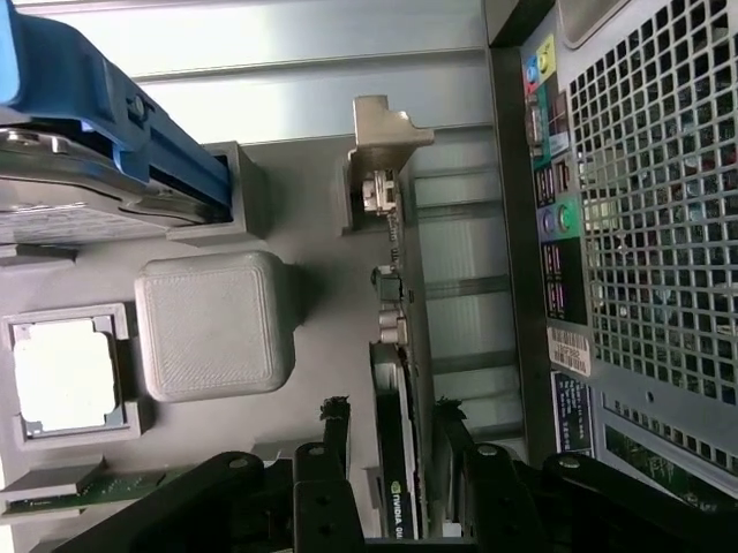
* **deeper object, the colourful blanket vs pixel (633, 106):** colourful blanket not found
* **gpu pixel:** (397, 471)
* **distance camera to the tray at (305, 207) (mm):** 226
* **can see the bright blue drive caddy:** yep
* **silver-white processor position in the image:** (65, 370)
* **distance camera to pixel (53, 364) (mm):** 207
